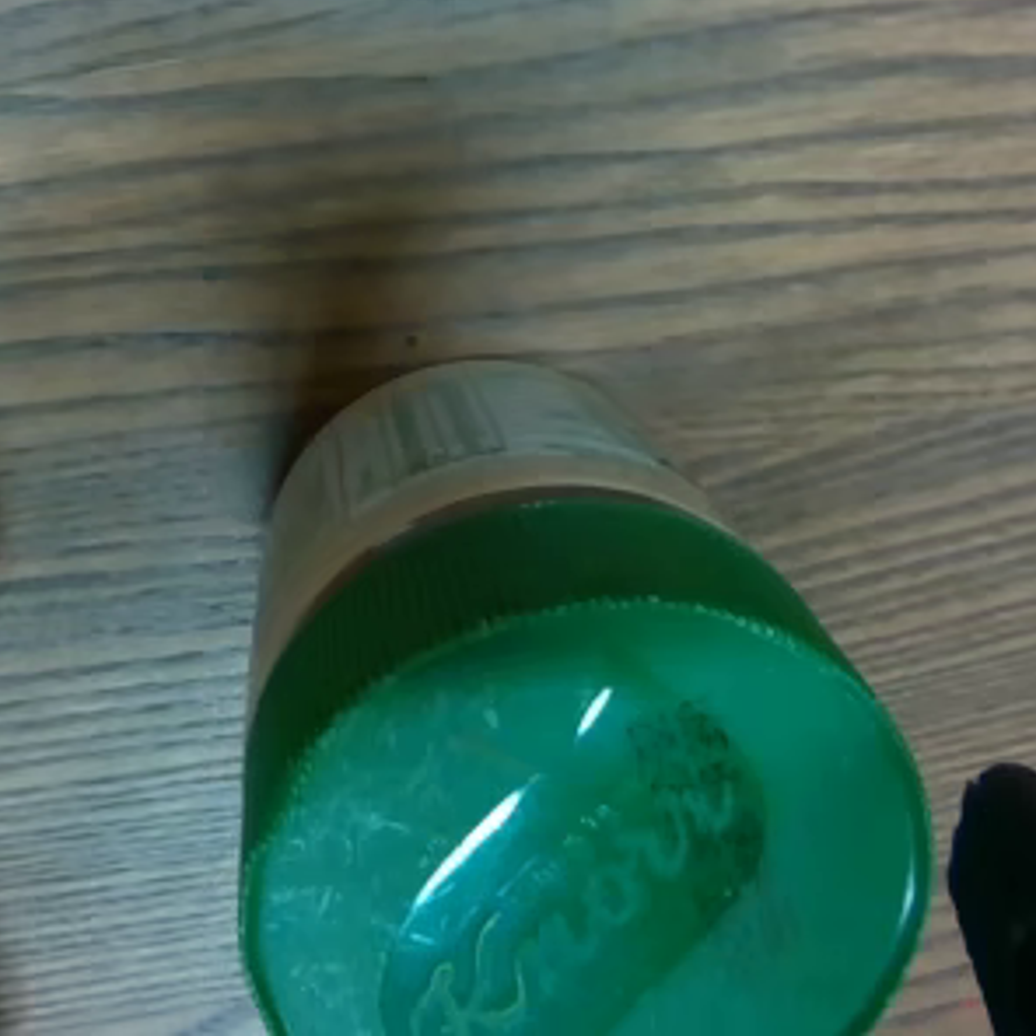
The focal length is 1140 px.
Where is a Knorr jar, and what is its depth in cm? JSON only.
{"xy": [586, 831], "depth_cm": 10.5}
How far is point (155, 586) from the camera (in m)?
0.183
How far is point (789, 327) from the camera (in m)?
0.181
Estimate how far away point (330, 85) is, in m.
0.165
